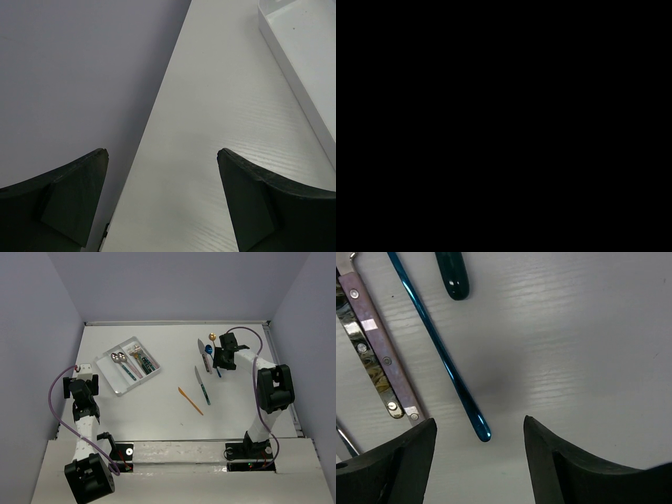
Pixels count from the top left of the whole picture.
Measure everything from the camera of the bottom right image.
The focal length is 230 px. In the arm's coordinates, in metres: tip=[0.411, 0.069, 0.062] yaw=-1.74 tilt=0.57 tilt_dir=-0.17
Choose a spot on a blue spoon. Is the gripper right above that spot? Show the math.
Blue spoon: pixel (443, 350)
Going straight down, the gripper lands at: (481, 404)
Error right in the picture ≈ -0.025 m
Error up in the picture ≈ 0.042 m
Picture right, in the arm's axes = (cos(yaw), sin(yaw)) = (cos(-1.74), sin(-1.74)) = (-0.168, -0.986)
Picture up, in the arm's axes = (-sin(yaw), cos(yaw)) = (0.986, -0.168)
Move = error right × picture right + error up × picture up = -0.025 × (-0.168, -0.986) + 0.042 × (0.986, -0.168) = (0.046, 0.018) m
Target = tip + move = (0.411, 0.069) + (0.046, 0.018) = (0.457, 0.087) m
Length of the move = √(0.046² + 0.018²) = 0.049 m
Lined up (within 0.02 m)? 0.049 ≥ 0.02, so no
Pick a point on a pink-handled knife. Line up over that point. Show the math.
Pink-handled knife: pixel (371, 348)
Going straight down, the gripper lands at: (481, 404)
Error right in the picture ≈ -0.076 m
Error up in the picture ≈ 0.046 m
Picture right, in the arm's axes = (cos(yaw), sin(yaw)) = (cos(-1.74), sin(-1.74)) = (-0.168, -0.986)
Picture up, in the arm's axes = (-sin(yaw), cos(yaw)) = (0.986, -0.168)
Move = error right × picture right + error up × picture up = -0.076 × (-0.168, -0.986) + 0.046 × (0.986, -0.168) = (0.058, 0.067) m
Target = tip + move = (0.411, 0.069) + (0.058, 0.067) = (0.469, 0.136) m
Length of the move = √(0.058² + 0.067²) = 0.089 m
Already lined up (within 0.02 m)? 0.089 ≥ 0.02, so no
